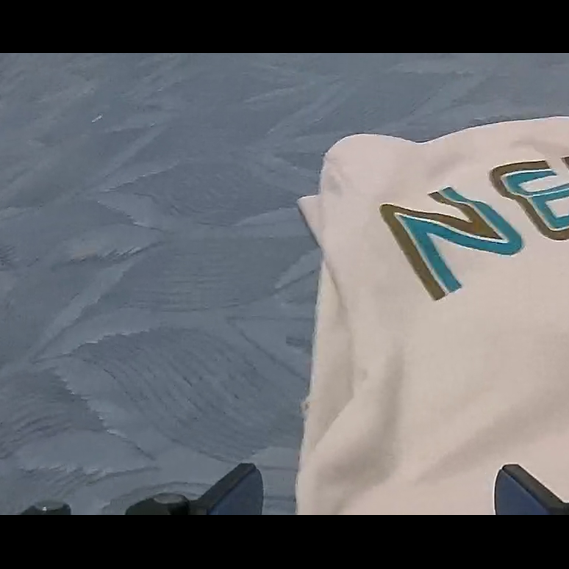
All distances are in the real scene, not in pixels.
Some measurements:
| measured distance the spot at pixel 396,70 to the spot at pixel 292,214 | 25.2cm. |
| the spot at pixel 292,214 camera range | 34.5cm. |
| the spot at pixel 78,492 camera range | 22.0cm. |
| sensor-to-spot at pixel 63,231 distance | 42.0cm. |
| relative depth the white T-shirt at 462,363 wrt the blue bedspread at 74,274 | -13.9cm. |
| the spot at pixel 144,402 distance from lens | 24.8cm. |
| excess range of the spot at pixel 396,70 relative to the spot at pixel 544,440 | 31.9cm. |
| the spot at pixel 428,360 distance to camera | 21.4cm. |
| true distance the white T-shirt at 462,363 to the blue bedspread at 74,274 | 25.5cm. |
